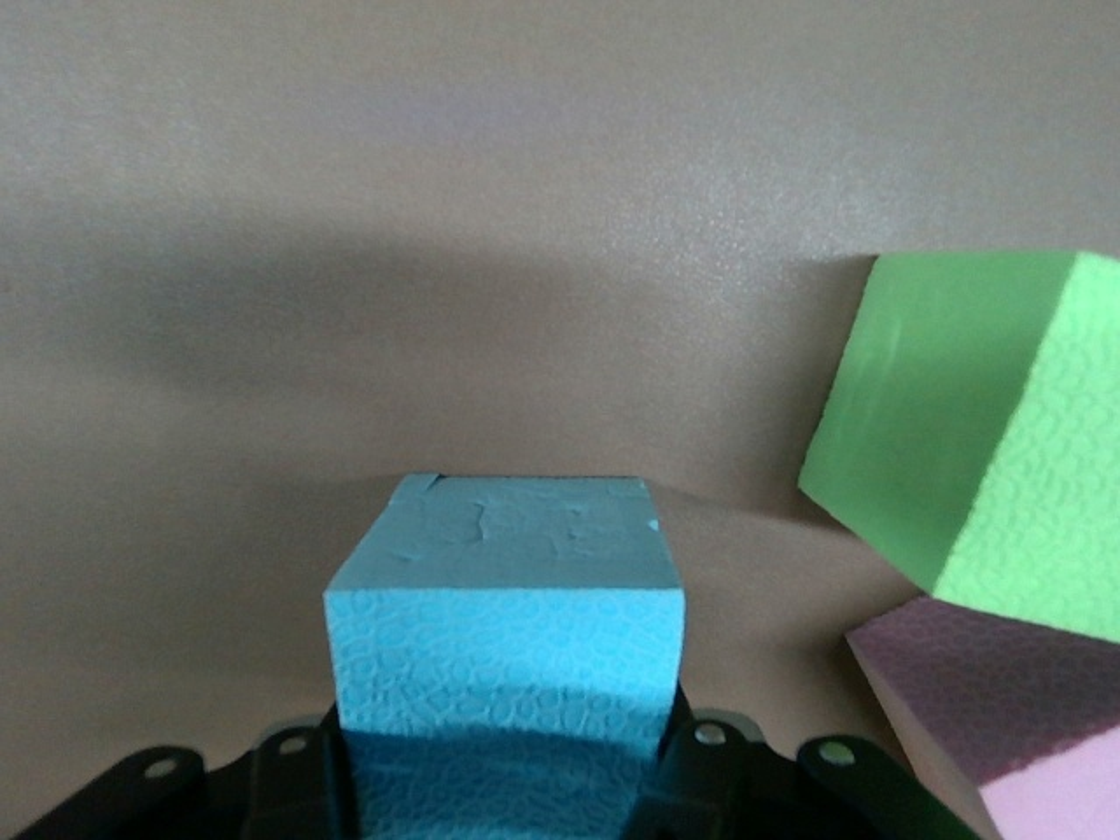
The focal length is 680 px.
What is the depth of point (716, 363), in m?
0.16
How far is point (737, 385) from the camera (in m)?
0.16
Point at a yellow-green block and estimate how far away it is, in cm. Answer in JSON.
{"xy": [966, 447], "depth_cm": 11.5}
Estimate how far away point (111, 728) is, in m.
0.18
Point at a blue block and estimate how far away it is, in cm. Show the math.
Location: (508, 611)
Opposite edges: (333, 656), (679, 656)
Size in pixels = 679 - 333 = 346 px
Physical size ≈ 5.8 cm
Depth = focal length · physical size / size in pixels = 680 · 5.8 / 346 = 11.4 cm
